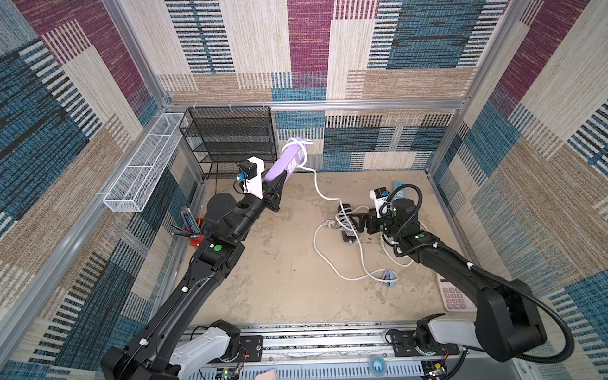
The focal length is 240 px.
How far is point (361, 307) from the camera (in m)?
0.830
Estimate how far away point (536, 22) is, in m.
0.685
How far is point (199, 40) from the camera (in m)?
0.783
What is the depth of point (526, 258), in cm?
72.8
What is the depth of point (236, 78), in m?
0.881
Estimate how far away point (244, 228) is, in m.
0.546
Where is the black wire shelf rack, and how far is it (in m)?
(216, 135), 1.084 m
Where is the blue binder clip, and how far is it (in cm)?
(388, 277), 87.0 cm
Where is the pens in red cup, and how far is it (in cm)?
(192, 225), 91.4 cm
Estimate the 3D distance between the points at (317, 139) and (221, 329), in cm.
83.3
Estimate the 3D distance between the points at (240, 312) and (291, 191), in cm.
56.7
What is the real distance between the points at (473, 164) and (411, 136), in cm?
28.2
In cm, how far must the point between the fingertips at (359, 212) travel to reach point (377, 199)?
11.5
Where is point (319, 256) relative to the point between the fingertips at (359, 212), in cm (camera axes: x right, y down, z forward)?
-14.2, 17.2, 6.5
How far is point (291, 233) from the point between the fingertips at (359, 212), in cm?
31.6
